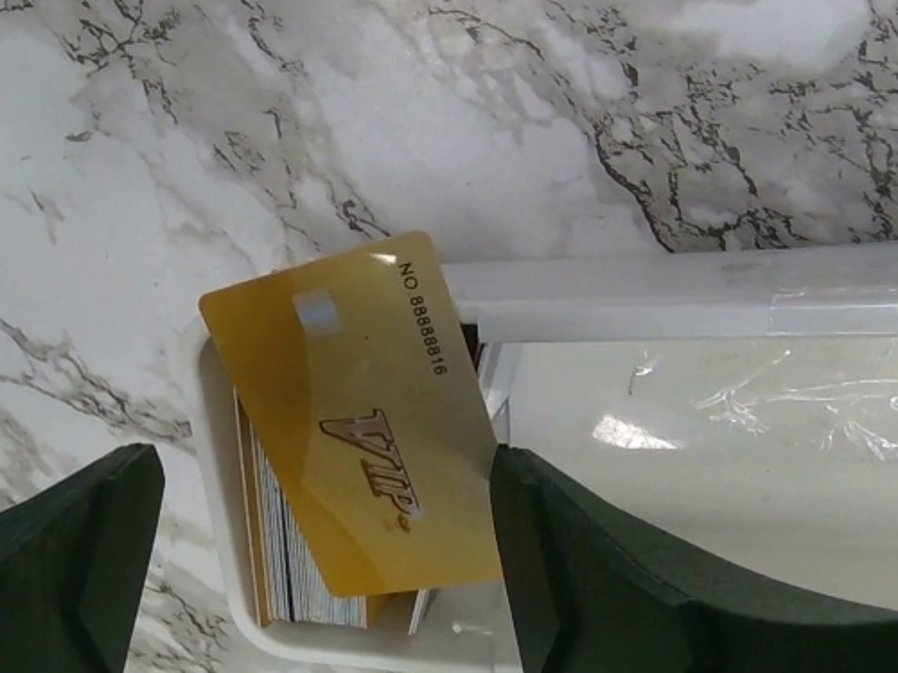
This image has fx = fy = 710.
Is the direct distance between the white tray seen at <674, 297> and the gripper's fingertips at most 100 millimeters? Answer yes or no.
yes
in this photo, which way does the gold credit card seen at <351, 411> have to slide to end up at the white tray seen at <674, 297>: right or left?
right
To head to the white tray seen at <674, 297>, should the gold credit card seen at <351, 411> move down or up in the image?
up
